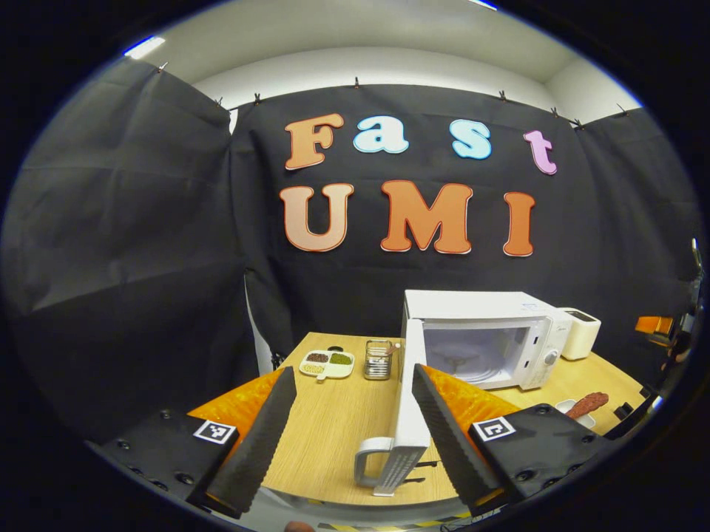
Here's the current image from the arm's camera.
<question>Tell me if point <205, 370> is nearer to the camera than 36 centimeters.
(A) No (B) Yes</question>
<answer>A</answer>
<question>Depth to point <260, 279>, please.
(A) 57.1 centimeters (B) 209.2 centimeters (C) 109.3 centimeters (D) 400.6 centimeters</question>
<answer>C</answer>
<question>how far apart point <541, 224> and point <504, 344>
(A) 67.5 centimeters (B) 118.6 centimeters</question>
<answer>A</answer>
